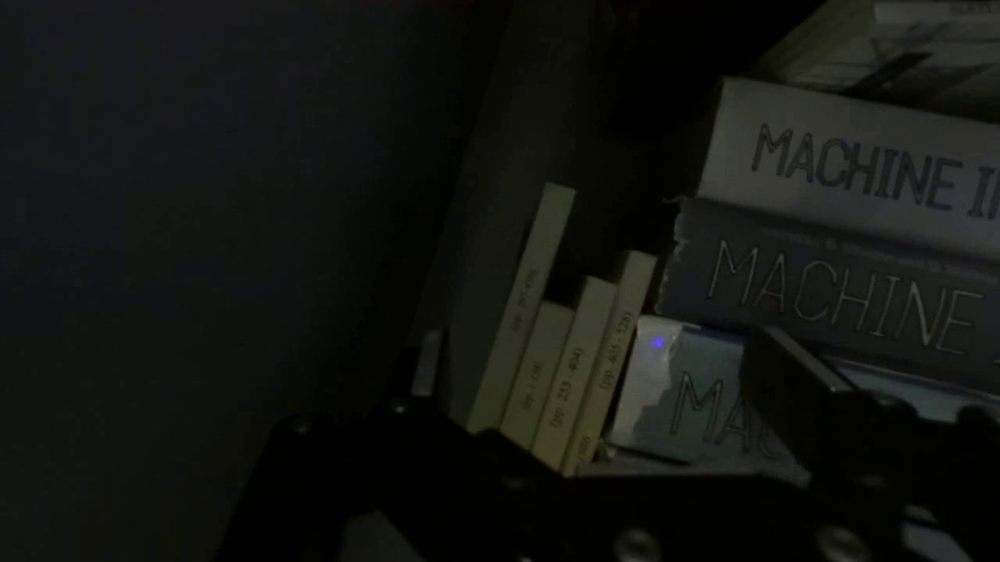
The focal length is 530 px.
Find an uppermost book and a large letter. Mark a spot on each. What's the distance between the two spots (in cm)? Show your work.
Uppermost book: at (873, 168), depth ≈ 16.3 cm
Large letter: at (723, 247), depth ≈ 16.3 cm
Gap across the image ≈ 5.1 cm
Depth gap = 16.3 - 16.3 = 0.0 cm
Straight-line distance = √(gap across the image² + depth gap²) = √(5.1² + 0.0²) = 5.1 cm
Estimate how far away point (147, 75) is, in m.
0.080
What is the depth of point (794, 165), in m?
0.165
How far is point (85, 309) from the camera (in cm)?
8.2
